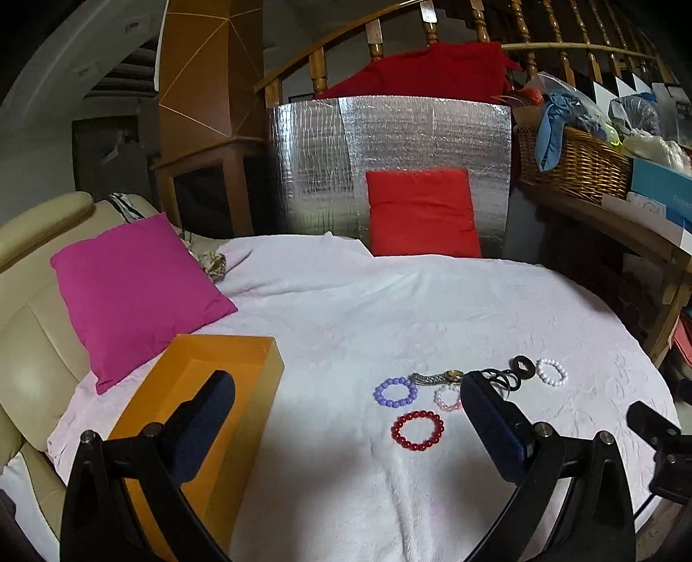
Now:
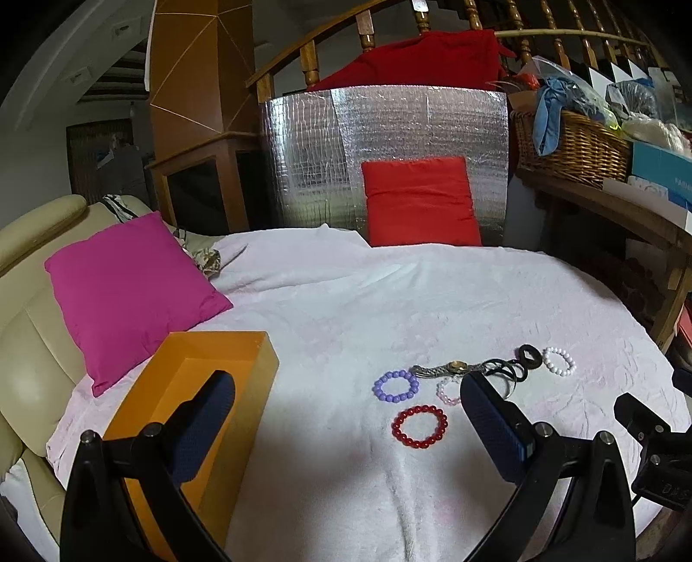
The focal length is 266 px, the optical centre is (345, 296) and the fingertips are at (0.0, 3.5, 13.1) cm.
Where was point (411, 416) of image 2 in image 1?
[410, 420]
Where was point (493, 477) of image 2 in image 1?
[489, 478]
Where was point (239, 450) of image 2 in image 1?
[245, 452]
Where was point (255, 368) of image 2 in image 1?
[262, 371]
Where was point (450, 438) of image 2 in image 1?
[446, 442]
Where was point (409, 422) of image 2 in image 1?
[408, 426]
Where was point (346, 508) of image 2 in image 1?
[346, 505]
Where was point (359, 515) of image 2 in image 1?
[359, 512]
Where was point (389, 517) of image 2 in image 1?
[388, 514]
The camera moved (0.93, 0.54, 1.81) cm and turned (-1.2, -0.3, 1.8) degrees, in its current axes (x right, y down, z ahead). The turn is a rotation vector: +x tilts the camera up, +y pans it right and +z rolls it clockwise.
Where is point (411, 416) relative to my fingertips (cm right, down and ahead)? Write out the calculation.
Same point in image 1: (410, 420)
Lens distortion: too large to triangulate
Depth ≈ 29.2 cm
Right of the camera ≈ 8.0 cm
Down from the camera ≈ 14.5 cm
Offset = (right, down, depth) - fingertips = (8.0, 14.5, 29.2) - (0.0, 3.5, 13.1) = (8.0, 11.0, 16.1) cm
Between the fingers? no
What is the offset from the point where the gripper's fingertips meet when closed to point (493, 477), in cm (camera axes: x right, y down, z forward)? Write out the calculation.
Same point in image 1: (489, 478)
Lens distortion: too large to triangulate
Depth ≈ 19.8 cm
Right of the camera ≈ 15.5 cm
Down from the camera ≈ 19.0 cm
Offset = (right, down, depth) - fingertips = (15.5, 19.0, 19.8) - (0.0, 3.5, 13.1) = (15.5, 15.5, 6.7) cm
Between the fingers? no
